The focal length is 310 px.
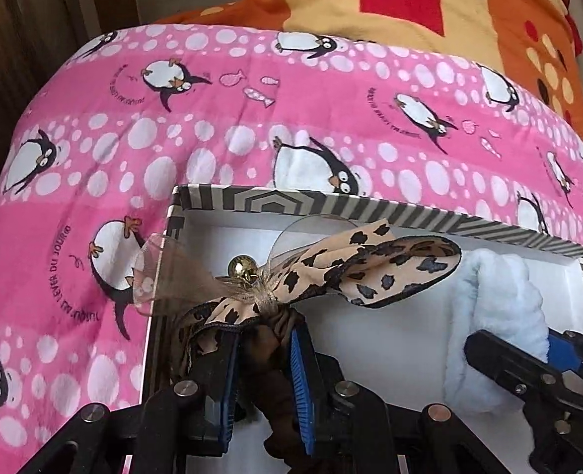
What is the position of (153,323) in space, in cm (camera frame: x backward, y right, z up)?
(-9.8, -4.9, -3.0)

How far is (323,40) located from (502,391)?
27.7cm

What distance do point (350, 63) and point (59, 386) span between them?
0.290 metres

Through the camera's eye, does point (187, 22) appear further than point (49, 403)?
Yes

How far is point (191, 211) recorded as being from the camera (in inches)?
5.39

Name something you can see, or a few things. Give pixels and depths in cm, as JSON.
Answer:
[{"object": "pink penguin blanket", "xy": [217, 133], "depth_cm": 17.2}, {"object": "gold bell", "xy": [243, 268], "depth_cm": 14.0}]

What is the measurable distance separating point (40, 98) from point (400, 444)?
12.07 inches

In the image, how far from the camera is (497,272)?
0.123 metres

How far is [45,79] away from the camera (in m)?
0.277

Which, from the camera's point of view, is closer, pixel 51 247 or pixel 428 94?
pixel 51 247

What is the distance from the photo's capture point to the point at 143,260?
0.110 meters

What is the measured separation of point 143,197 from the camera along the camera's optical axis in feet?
0.479

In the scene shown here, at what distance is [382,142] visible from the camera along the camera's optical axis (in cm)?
19.2

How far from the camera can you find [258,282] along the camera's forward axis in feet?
0.420

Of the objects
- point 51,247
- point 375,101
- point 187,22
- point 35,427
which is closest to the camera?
point 35,427

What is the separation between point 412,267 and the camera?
105 mm

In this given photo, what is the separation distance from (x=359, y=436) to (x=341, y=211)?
0.104 m

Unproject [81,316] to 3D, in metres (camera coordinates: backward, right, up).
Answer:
(-0.119, -0.101, -0.037)
